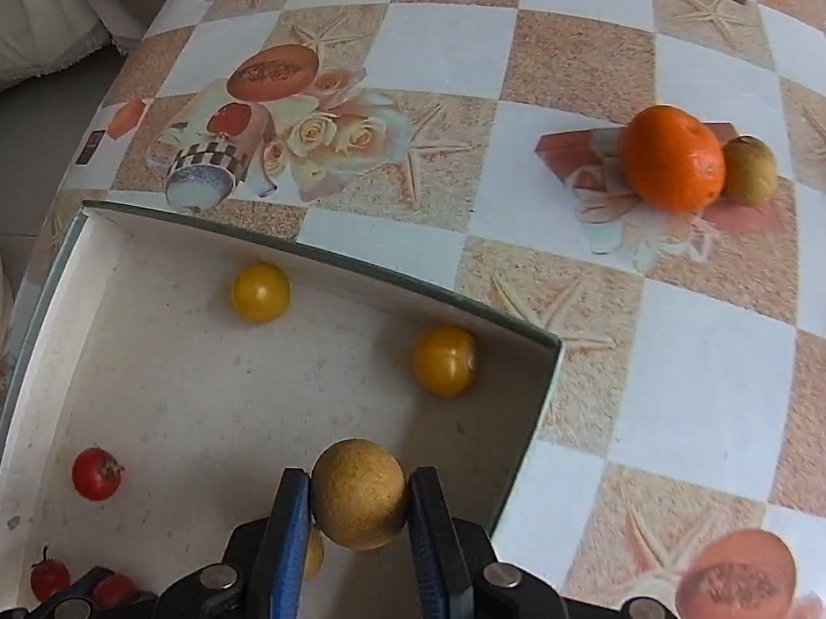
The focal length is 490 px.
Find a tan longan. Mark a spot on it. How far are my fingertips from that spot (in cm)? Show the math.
Where the fingertips would meet: pixel (360, 496), depth ≈ 12.9 cm
Tan longan: pixel (359, 495), depth ≈ 10.7 cm
Forward = object depth − fingertip depth = 10.7 − 12.9 = -2.2 cm
Right of the fingertips ≈ 0.0 cm
Down from the fingertips ≈ -0.7 cm
Distance = √(forward² + right² + down²) = √((-2.2)² + 0.0² + (-0.7)²) = 2.3 cm
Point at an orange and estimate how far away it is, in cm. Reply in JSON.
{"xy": [674, 157], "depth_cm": 12.0}
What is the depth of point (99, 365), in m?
0.212
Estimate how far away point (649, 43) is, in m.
0.155
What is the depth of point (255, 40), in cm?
22.6
